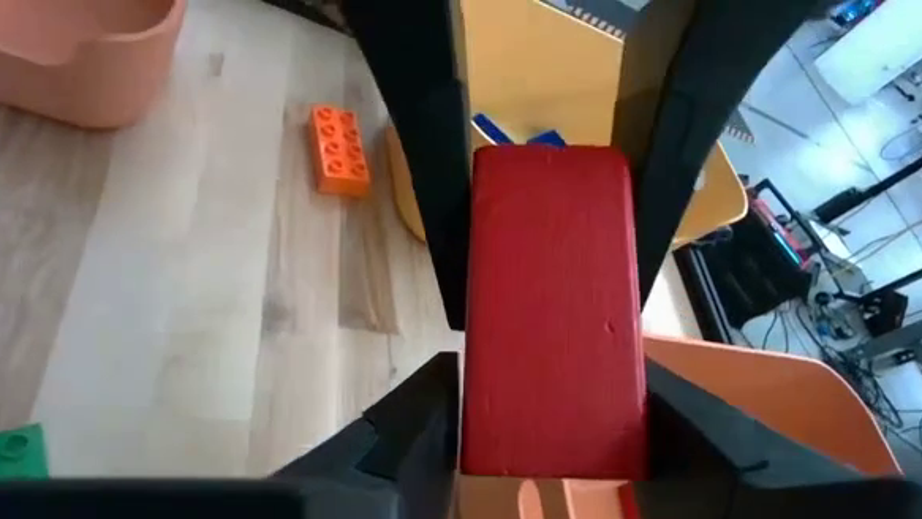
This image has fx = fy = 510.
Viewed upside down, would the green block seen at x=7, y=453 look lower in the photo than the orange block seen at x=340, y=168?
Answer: No
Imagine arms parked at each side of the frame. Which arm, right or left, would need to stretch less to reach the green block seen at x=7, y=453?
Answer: Left
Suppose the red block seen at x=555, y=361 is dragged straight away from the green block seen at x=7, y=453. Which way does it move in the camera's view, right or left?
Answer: Right
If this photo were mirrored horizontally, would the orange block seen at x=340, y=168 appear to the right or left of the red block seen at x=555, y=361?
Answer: Right
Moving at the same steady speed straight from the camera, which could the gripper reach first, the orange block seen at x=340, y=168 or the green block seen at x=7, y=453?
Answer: The green block
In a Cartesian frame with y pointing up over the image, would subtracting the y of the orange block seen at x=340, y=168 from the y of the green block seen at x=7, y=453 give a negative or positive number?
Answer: Negative
